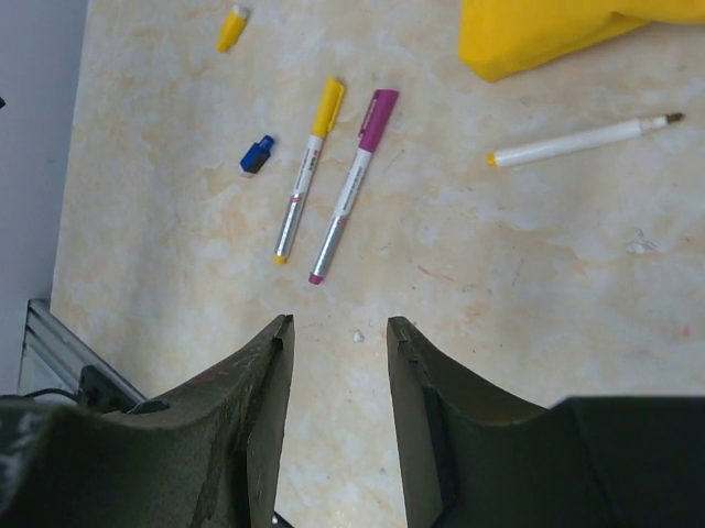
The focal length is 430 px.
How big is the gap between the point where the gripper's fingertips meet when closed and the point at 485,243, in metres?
0.130

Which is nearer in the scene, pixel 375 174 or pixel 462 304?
pixel 462 304

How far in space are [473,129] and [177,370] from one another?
1.141ft

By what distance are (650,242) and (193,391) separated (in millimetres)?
210

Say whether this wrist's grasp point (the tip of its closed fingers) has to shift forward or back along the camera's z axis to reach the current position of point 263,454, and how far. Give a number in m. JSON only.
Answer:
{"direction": "back", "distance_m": 0.052}

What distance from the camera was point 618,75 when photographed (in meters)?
0.208

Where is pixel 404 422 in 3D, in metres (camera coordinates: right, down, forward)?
(0.013, 0.038, 0.106)

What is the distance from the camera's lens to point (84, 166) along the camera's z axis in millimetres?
545

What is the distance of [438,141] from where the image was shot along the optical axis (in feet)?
0.862

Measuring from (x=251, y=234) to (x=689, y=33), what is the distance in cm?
29.9

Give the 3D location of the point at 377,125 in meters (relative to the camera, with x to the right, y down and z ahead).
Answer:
(0.016, -0.092, 0.279)

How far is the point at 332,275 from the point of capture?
0.311 meters

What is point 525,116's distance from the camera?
0.765 feet

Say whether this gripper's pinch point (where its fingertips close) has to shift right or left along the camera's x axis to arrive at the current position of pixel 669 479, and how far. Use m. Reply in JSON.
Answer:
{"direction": "right", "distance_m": 0.026}

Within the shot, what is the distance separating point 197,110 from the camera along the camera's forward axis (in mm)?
406

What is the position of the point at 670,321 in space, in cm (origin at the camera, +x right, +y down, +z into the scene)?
(14.6, 2.5, 19.6)

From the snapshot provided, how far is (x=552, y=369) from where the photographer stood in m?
0.225

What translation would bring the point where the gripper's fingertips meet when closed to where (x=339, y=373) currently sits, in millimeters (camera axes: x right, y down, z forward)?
(-5, 55, 157)

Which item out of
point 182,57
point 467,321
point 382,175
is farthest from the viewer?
point 182,57

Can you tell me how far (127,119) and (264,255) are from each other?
0.903 ft

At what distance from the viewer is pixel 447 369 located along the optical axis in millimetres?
97

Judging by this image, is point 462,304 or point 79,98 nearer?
point 462,304

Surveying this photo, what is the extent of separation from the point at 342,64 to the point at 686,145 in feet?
0.705

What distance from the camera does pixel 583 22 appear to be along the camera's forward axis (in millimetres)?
183

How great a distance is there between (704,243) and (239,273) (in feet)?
1.018

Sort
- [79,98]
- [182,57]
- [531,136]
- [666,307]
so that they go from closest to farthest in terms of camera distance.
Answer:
[666,307] < [531,136] < [182,57] < [79,98]

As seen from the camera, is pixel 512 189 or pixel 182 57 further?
pixel 182 57
